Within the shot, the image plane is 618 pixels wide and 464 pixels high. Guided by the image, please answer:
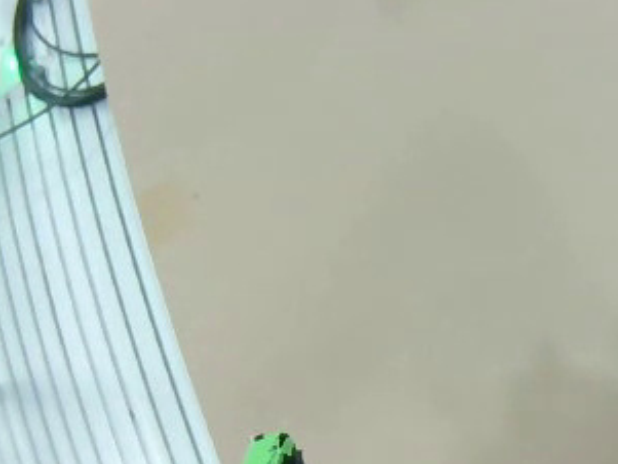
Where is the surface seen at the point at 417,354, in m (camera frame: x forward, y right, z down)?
(0.436, 0.064, 0.073)

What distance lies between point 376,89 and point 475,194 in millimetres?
95

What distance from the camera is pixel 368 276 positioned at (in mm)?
454

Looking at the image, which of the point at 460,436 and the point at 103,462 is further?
the point at 103,462

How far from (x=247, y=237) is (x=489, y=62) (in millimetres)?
193

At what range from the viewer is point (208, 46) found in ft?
1.719

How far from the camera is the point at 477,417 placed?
1.366ft

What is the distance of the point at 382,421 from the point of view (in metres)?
0.441

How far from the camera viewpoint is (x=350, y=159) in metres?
0.467

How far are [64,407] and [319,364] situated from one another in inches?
15.89

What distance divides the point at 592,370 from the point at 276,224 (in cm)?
21.9

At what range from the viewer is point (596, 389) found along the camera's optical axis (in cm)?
38.9

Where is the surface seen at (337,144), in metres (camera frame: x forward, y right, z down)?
(0.472, 0.018, -0.056)

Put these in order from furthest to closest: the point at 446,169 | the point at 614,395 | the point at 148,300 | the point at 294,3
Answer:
the point at 148,300 → the point at 294,3 → the point at 446,169 → the point at 614,395

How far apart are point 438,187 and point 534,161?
60 millimetres

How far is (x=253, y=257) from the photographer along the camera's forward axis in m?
0.489

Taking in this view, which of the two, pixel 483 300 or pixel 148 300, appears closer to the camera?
pixel 483 300

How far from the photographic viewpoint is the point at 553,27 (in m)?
0.421

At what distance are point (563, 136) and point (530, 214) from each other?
0.050m

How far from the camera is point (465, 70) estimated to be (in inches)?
17.38

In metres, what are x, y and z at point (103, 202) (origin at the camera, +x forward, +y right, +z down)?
(0.738, -0.210, -0.031)

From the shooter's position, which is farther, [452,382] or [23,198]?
[23,198]

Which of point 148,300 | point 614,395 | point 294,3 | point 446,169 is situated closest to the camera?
point 614,395
